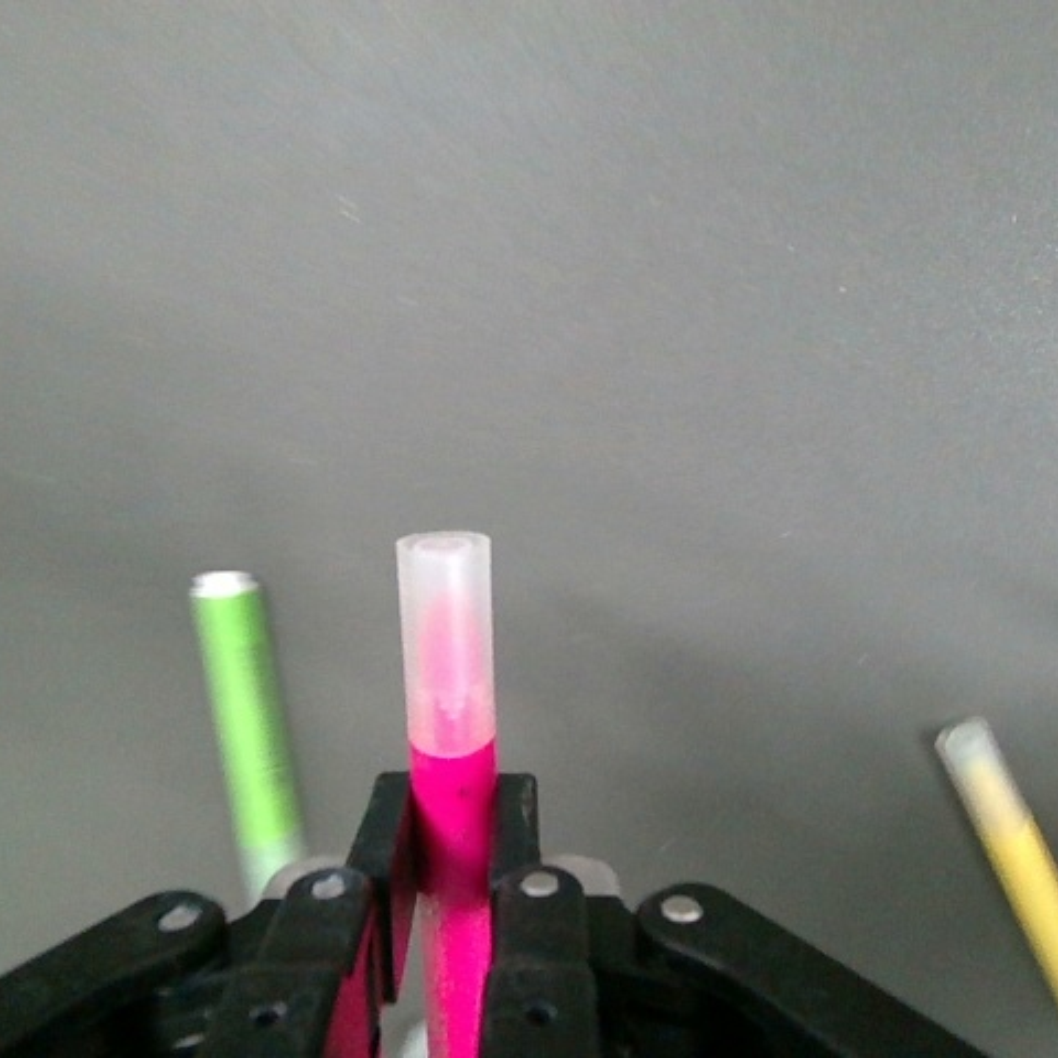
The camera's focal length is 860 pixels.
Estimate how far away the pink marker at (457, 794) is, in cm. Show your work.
Actual span ≈ 1.3 cm
Edges: (416, 796), (493, 793)
Apparent span = √((493 - 416)² + (796 - 793)²) = 77 px
Distance from the camera = focal length · actual span / apparent span = 860 · 1.3 / 77 = 14.5 cm
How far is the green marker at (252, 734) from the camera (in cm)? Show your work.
Actual span ≈ 2.2 cm
Edges: (218, 741), (283, 729)
Apparent span = √((283 - 218)² + (741 - 729)²) = 66 px
Distance from the camera = focal length · actual span / apparent span = 860 · 2.2 / 66 = 28.7 cm
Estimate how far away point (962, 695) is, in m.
0.271
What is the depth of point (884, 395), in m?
0.252
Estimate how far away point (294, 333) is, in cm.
26.7
